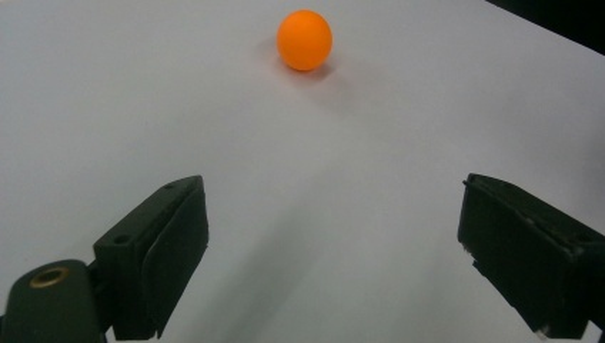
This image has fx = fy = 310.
Q: What is the distance between the camera and pixel [313, 260]?
A: 6.0 in
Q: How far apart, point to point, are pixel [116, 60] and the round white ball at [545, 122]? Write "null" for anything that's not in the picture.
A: null
Q: Camera distance of pixel [347, 327]?
A: 5.5 in
